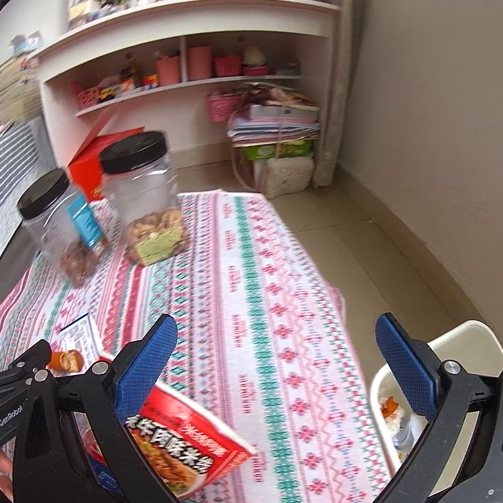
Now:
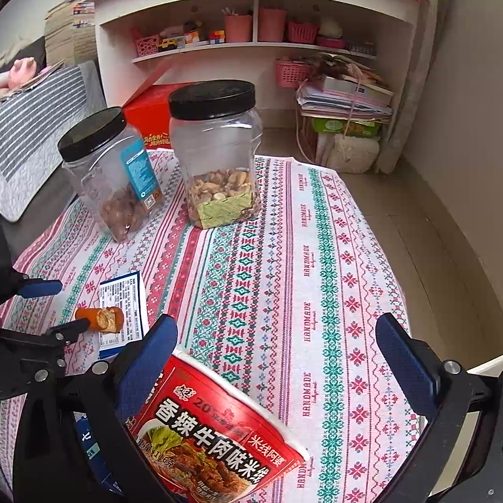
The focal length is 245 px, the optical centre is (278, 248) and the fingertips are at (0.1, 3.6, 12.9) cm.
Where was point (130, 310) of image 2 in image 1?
[87, 345]
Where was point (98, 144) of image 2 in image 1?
[49, 203]
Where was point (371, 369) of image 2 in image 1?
[304, 364]
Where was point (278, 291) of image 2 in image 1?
[209, 308]
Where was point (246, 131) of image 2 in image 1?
[163, 175]
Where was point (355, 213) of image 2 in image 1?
[279, 229]
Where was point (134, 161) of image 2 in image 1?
[80, 214]
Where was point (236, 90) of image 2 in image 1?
[149, 142]
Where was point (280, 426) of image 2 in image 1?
[220, 423]
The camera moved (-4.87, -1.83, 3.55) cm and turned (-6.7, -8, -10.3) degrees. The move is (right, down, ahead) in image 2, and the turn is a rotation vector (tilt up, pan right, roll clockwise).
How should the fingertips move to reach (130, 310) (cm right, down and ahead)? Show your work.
Same point in image 1: (87, 345)
Lens distortion: too large to triangulate
Depth by eye ≈ 20.8 cm
Right of the camera ≈ -14.9 cm
Down from the camera ≈ 6.2 cm
From the fingertips = (right, down, depth) - fingertips = (-14.9, 6.2, 20.8) - (0.1, 3.6, 12.9) = (-15.0, 2.6, 7.9) cm
Between the fingers? no
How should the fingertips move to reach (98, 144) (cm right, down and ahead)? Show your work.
Same point in image 1: (49, 203)
Lens distortion: too large to triangulate
Depth by eye ≈ 18.5 cm
Right of the camera ≈ -18.7 cm
Down from the camera ≈ -10.8 cm
From the fingertips = (right, down, depth) - fingertips = (-18.7, -10.8, 18.5) - (0.1, 3.6, 12.9) = (-18.8, -14.4, 5.6) cm
Between the fingers? no
